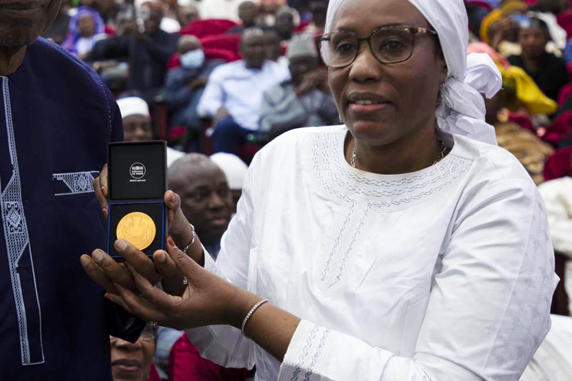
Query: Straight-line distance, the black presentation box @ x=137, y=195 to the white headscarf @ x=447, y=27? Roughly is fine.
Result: 0.5m.
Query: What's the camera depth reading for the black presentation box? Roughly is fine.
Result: 2.2m.
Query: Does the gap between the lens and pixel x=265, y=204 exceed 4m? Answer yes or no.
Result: No.
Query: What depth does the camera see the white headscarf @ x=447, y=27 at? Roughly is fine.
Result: 2.3m.
